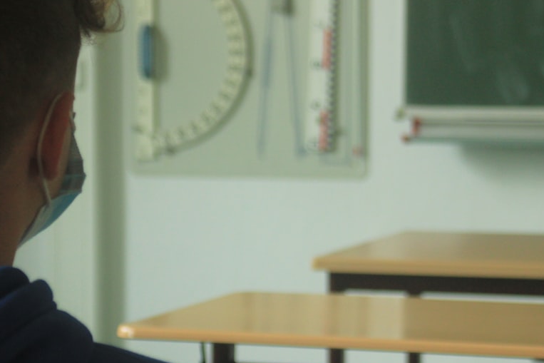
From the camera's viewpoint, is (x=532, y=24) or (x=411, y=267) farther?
(x=532, y=24)

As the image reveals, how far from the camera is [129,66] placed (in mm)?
8388

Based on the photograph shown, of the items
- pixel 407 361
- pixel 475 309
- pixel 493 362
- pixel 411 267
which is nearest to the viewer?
pixel 475 309

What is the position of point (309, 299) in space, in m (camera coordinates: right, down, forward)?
(0.07, 0.23, 3.88)

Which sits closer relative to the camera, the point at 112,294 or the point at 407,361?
the point at 407,361

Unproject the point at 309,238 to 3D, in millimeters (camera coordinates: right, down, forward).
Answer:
(151, 232, 8003)

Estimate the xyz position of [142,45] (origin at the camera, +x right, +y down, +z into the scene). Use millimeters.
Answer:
(-538, -564, 8215)

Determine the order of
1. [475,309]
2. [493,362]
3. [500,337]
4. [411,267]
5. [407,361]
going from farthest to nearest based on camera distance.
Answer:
[493,362] > [407,361] > [411,267] > [475,309] > [500,337]

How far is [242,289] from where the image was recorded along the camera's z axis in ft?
26.8

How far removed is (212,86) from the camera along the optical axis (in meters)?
8.16

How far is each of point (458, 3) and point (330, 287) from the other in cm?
290

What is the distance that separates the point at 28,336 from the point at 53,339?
0.15ft

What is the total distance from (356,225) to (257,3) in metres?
1.00

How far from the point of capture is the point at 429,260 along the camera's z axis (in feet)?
14.9

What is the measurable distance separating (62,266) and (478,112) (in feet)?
7.05

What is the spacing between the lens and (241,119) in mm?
8139

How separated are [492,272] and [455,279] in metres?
0.11

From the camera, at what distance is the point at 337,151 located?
7922 millimetres

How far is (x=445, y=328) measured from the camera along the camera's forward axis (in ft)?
10.7

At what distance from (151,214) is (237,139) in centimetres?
55

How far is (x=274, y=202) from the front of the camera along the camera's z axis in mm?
8083

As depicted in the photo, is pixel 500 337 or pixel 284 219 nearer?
pixel 500 337

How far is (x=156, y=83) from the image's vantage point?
8316 millimetres
